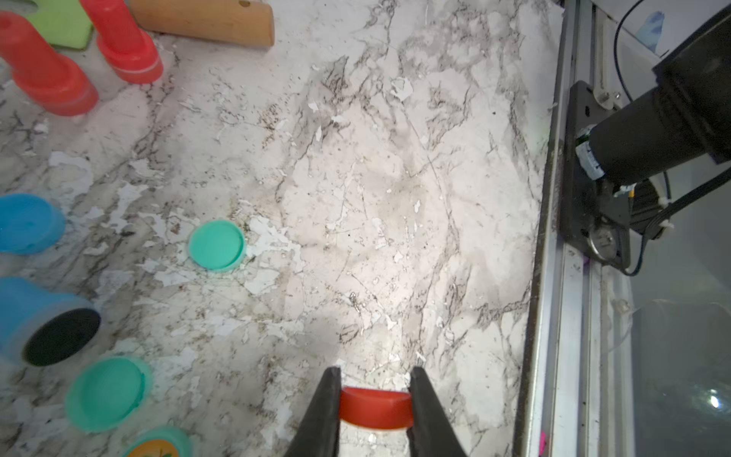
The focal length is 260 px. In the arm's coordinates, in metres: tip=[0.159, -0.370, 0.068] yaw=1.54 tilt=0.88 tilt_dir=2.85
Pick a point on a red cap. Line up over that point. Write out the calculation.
Red cap: at (125, 45)
Where the gripper would land: (369, 378)
Error right in the image ≈ -0.130 m
Error up in the image ≈ 0.153 m
Image right, in the arm's axes = (cos(yaw), sin(yaw)) = (cos(1.54), sin(1.54)) = (0.031, 1.000)
Image up, in the arm's axes = (-sin(yaw), cos(yaw)) = (-1.000, 0.031)
Move = error right × image right + error up × image up = -0.130 × (0.031, 1.000) + 0.153 × (-1.000, 0.031) = (-0.157, -0.125) m
Target = tip + move = (0.159, -0.370) + (-0.157, -0.125) = (0.002, -0.495) m
Distance to move = √((-0.157)² + (-0.125)²) = 0.201 m
Lined up before the move (within 0.02 m)? 0.201 ≥ 0.02, so no
